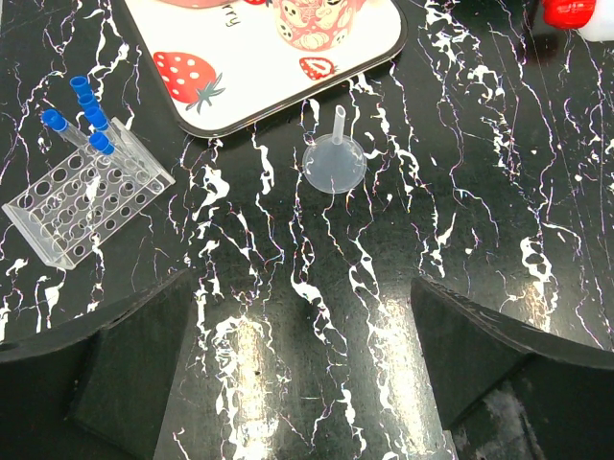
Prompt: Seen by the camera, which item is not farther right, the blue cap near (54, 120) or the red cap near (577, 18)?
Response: the blue cap

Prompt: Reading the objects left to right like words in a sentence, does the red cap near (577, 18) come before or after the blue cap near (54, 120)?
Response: after

